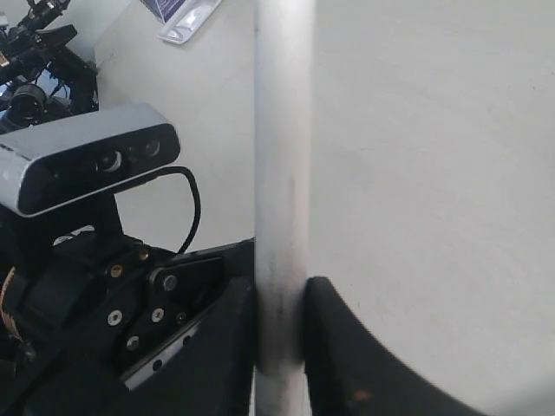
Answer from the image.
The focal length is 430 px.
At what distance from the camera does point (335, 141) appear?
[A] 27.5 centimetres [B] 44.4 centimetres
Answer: [B] 44.4 centimetres
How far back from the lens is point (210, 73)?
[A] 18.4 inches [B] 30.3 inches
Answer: [B] 30.3 inches
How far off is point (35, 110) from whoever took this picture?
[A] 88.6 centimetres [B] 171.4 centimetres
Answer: [A] 88.6 centimetres
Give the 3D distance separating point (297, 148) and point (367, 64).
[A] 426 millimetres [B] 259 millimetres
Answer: [A] 426 millimetres
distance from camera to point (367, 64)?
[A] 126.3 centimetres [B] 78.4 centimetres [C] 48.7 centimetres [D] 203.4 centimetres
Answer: [C] 48.7 centimetres
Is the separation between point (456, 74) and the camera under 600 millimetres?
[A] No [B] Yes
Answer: [B] Yes
